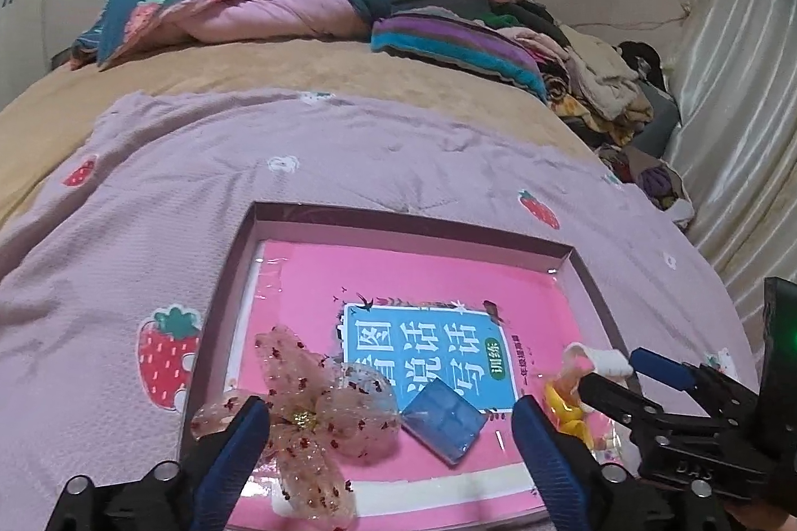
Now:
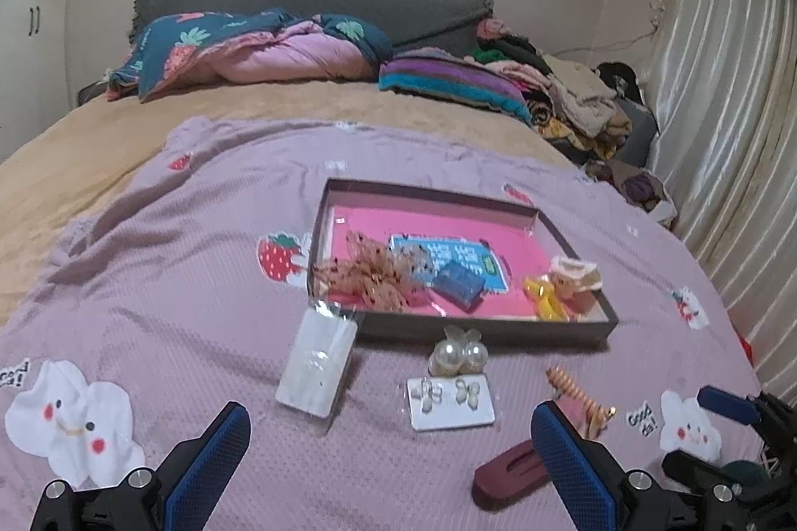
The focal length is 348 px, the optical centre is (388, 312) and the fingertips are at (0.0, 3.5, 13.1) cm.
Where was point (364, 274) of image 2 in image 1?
[281, 420]
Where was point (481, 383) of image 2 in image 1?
out of view
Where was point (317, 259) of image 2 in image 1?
[213, 373]
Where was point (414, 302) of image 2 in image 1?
[365, 458]
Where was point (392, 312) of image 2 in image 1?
[316, 524]
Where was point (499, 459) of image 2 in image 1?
out of view
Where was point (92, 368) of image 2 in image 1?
out of view
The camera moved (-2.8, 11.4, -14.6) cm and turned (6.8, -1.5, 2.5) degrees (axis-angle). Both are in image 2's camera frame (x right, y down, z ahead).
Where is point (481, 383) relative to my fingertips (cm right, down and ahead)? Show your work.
Same point in image 1: out of view, so can't triangulate
Depth ≈ 26.4 cm
Right of the camera ≈ 7.3 cm
Down from the camera ≈ 5.7 cm
Offset = (right, down, depth) - fingertips = (7.3, 5.7, 26.4) - (0.0, 3.5, 13.1) = (7.3, 2.2, 13.3) cm
Between the fingers? no
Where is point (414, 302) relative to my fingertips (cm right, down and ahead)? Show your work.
Same point in image 1: (365, 458)
Lens distortion: small
Corrected for the turn = (365, 458) rotated by (-6.8, 1.5, -2.5) degrees = (381, 510)
Shift in y = 510 - 302 = 208 px
Pixels from centre = 510 - 312 = 198 px
Depth = (focal length * move down - pixels from centre * move ahead) / shift = (348 * 11.4 - 198 * (-14.6)) / 208 = (3967.2 - (-2890.8)) / 208 = 6858 / 208 = 33.0 cm
Right of the camera = (x - centre x) * depth / focal length = (414 - 388) * 33.0 / 348 = 2.5 cm
Down from the camera = (y - centre y) * depth / focal length = (302 - 312) * 33.0 / 348 = -0.9 cm
Offset = (right, down, depth) - fingertips = (2.5, -0.9, 33.0) - (0.0, 3.5, 13.1) = (2.5, -4.4, 19.9) cm
Between the fingers? no
